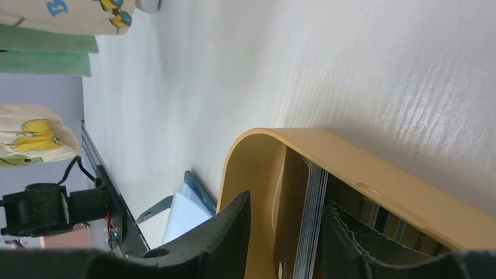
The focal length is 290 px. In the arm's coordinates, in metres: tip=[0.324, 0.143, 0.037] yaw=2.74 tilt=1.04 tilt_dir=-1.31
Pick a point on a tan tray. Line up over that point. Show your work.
Tan tray: pixel (446, 218)
Spot straight below the gripper: (300, 192)
Gap right in the image ≈ 0.077 m
Gap up in the image ≈ 0.007 m (as if seen from straight overhead; perspective puts the point's pixel below the landing spot)
Image right, in the arm's axes = (cos(yaw), sin(yaw)) = (cos(2.74), sin(2.74)) = (-0.920, 0.391)
Image up, in the arm's axes = (-sin(yaw), cos(yaw)) = (-0.391, -0.920)
Move = gap right × image right + gap up × image up = 0.077 × (-0.920, 0.391) + 0.007 × (-0.391, -0.920) = (-0.074, 0.024) m
New position = tip + move = (0.324, 0.143) + (-0.074, 0.024) = (0.250, 0.167) m
Length of the move = √((-0.074)² + 0.024²) = 0.078 m
Already lined up (within 0.02 m)? 0.078 ≥ 0.02, so no
